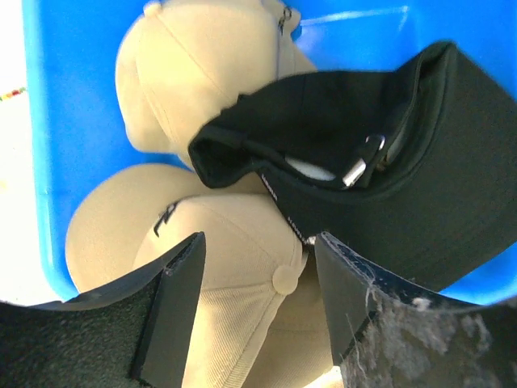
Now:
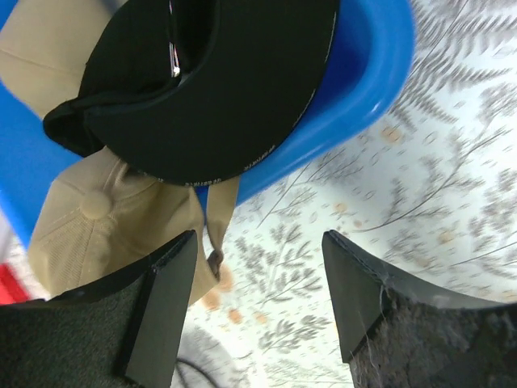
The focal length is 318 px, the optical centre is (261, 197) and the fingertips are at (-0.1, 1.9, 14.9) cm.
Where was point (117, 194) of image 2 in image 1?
[298, 275]
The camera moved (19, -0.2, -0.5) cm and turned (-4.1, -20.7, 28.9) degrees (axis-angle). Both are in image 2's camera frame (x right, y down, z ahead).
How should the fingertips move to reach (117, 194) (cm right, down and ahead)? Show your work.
Match in image 1: (298, 275)
Lens distortion: small
With the camera's turn undone = (298, 275) rotated by (4.1, 20.7, -28.9) degrees = (452, 199)
Parallax in x = 452 - 117 = 335 px
Pixels from centre = 452 - 261 = 191 px
Depth = (focal length · move right - pixels from centre · move ahead) / parallax = (318 · 19 - 191 · (-0.5)) / 335 = (6042 - (-95.5)) / 335 = 6137.5 / 335 = 18.3 cm
Right of the camera = (x - centre x) · depth / focal length = (117 - 261) · 18.3 / 318 = -8.3 cm
Down from the camera = (y - centre y) · depth / focal length = (194 - 197) · 18.3 / 318 = -0.2 cm
From the fingertips = (right, down, depth) - fingertips = (-8.3, -0.2, 18.3) - (-0.1, 1.9, 14.9) = (-8.2, -2.1, 3.4) cm
Between the fingers? no
